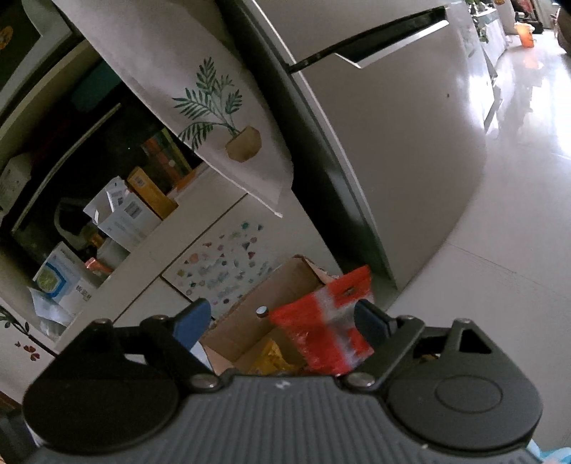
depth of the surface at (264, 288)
I'd say 35.7cm.
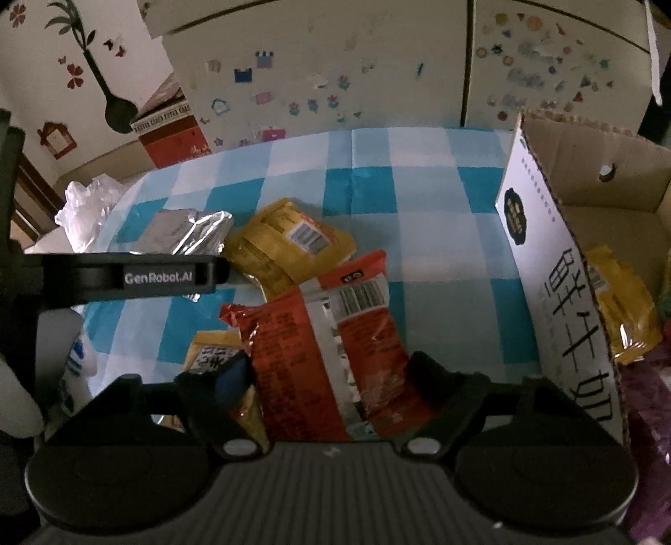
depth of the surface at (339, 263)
I'd say 19.1cm.
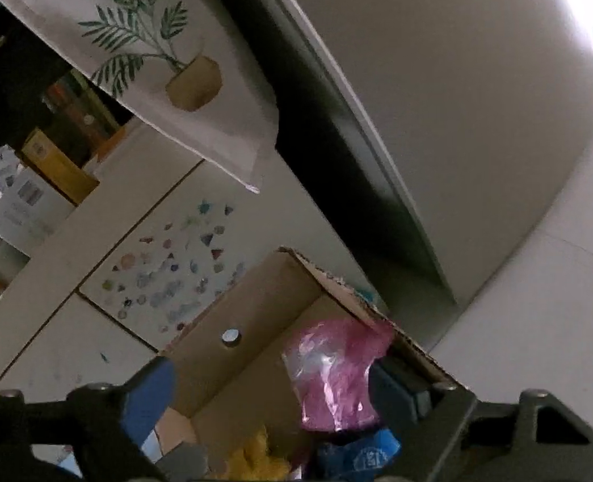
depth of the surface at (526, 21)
I'd say 46.6cm.
